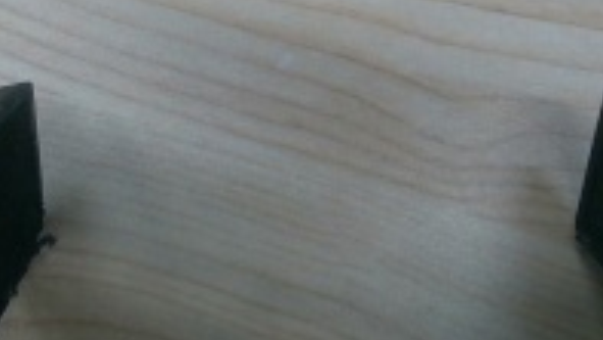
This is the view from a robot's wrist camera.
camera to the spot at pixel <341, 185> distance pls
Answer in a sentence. The spot at pixel <341, 185> has a depth from the camera of 10.8 centimeters.
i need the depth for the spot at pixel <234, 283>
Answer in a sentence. The spot at pixel <234, 283> sits 10.1 centimeters from the camera.
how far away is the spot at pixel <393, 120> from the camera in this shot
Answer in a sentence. The camera is separated from the spot at pixel <393, 120> by 11.3 centimeters.
